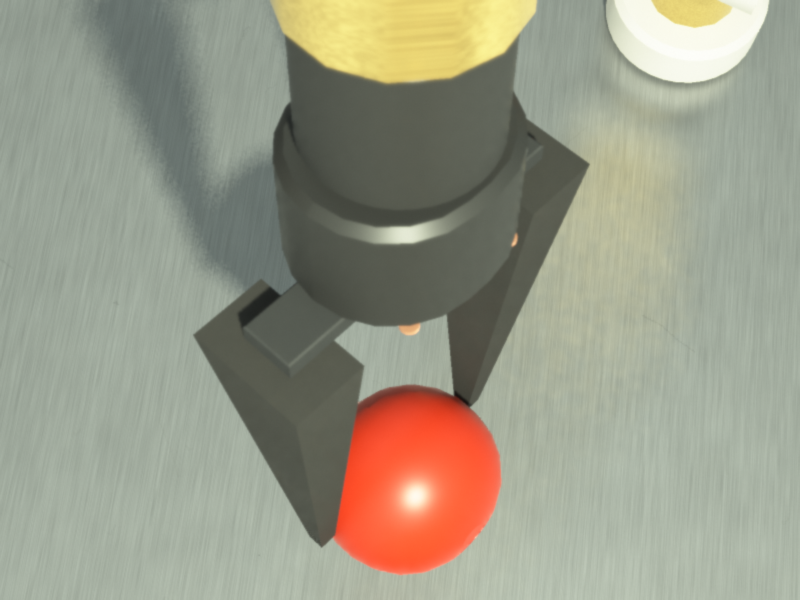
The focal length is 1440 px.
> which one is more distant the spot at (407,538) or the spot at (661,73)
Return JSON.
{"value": "spot at (661,73)"}
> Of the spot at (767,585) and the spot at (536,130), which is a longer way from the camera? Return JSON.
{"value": "spot at (767,585)"}
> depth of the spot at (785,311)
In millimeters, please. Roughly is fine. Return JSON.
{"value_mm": 799}
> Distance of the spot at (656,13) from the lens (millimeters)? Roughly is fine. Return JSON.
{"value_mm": 816}
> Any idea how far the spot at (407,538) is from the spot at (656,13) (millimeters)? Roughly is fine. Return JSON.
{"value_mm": 473}
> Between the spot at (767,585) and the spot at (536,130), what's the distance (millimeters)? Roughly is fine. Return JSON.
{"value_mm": 455}
